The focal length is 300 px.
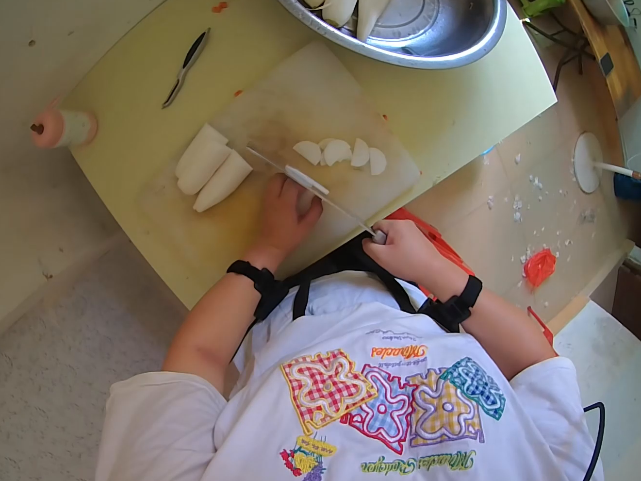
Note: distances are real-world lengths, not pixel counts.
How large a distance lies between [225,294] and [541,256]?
2.005 m

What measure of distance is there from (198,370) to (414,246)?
1.025 ft

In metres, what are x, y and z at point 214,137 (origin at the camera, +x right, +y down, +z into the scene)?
(-0.162, -0.164, 0.424)

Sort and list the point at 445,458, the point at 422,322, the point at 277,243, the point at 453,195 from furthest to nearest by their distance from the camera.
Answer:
the point at 453,195 → the point at 277,243 → the point at 422,322 → the point at 445,458

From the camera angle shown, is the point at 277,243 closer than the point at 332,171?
Yes

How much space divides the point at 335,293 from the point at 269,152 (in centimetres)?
25.1

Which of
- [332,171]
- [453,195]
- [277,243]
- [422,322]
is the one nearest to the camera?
[422,322]

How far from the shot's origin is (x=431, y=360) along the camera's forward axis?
23.9 cm

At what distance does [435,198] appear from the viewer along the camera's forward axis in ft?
4.412

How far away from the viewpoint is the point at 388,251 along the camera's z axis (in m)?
0.391

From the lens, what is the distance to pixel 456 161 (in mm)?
528

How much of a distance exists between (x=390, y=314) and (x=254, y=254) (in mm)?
222

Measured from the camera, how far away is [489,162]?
51.21 inches

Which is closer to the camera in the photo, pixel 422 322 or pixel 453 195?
pixel 422 322

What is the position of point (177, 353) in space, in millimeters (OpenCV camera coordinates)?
(-170, 135, 309)

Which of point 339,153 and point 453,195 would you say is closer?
point 339,153

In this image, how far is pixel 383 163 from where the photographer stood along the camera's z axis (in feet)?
1.620

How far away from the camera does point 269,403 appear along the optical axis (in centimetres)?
20.4

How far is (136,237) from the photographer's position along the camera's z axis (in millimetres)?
513

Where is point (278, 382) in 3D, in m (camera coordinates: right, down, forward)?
(-0.032, 0.116, 0.223)

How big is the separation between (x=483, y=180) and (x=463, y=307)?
4.098 ft

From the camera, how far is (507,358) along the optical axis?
0.955 feet

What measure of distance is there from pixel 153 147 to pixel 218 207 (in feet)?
0.558
